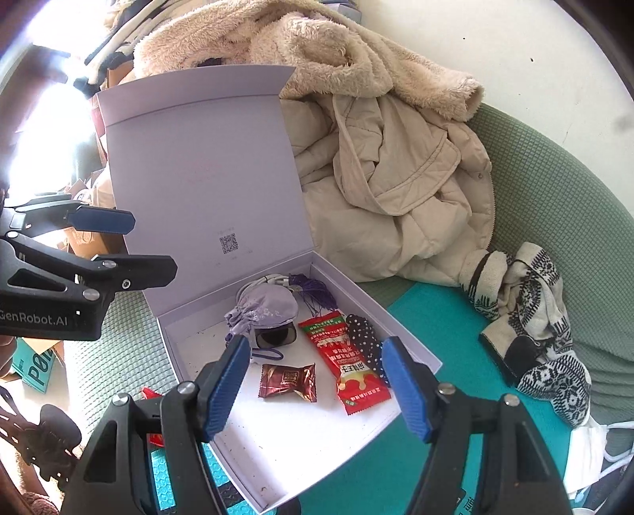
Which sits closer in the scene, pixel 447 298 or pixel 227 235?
pixel 227 235

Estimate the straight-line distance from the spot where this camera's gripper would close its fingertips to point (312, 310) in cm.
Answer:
19.3

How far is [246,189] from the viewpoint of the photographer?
262 millimetres

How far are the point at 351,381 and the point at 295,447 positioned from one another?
9.2 cm

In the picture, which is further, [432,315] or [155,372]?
[432,315]

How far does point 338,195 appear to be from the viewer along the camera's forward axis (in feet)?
1.090

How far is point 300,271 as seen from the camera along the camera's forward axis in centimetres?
33.1

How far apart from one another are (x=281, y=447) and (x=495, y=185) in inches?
20.08

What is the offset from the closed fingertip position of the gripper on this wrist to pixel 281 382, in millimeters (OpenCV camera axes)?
(-37, 79, 100)

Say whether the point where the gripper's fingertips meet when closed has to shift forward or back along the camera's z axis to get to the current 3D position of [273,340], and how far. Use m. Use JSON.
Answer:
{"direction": "forward", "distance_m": 0.127}

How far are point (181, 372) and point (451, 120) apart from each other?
0.530 metres

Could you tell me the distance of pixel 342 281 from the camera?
0.304m

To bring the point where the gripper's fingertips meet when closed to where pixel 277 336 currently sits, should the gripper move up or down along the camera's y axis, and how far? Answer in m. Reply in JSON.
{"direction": "down", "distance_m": 0.036}

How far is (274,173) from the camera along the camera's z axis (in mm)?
279

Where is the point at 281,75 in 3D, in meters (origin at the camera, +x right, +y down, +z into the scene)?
(-0.042, -0.235, 0.219)

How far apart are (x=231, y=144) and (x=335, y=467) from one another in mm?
361

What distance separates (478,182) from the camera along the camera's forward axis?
347 mm

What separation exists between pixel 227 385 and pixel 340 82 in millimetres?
322

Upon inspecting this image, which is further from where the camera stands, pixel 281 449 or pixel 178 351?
pixel 178 351

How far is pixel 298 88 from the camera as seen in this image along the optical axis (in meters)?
0.262

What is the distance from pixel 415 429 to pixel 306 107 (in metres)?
0.371

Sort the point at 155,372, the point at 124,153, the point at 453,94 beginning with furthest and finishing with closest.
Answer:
the point at 453,94 → the point at 155,372 → the point at 124,153

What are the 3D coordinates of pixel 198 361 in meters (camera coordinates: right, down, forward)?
(-0.139, 0.107, 0.244)

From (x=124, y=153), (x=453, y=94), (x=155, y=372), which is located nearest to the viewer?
(x=124, y=153)

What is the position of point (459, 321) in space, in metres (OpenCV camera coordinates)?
(0.223, 0.080, 0.329)

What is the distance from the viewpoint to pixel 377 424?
0.210m

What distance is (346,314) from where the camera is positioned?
0.316m
